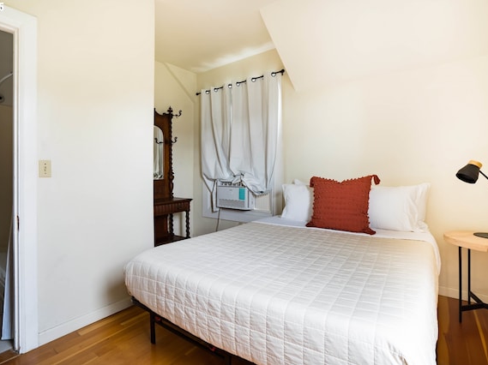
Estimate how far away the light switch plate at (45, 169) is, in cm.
171.1
